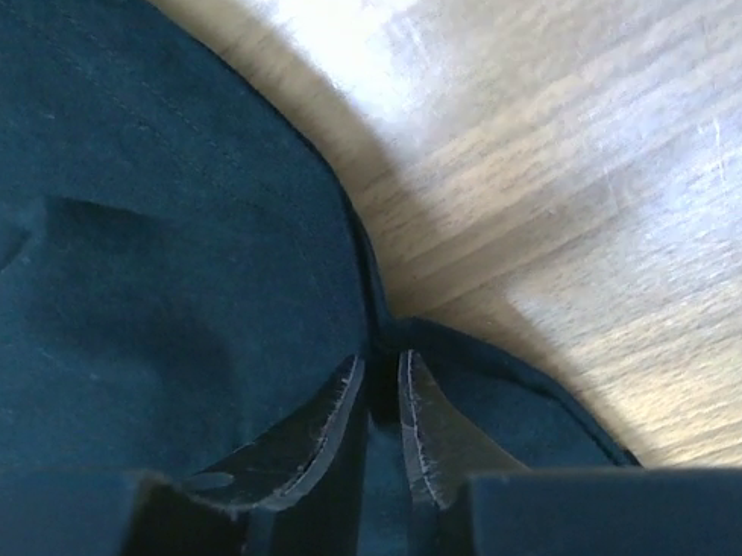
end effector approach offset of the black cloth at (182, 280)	29 mm.
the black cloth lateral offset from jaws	Left: 57 mm.
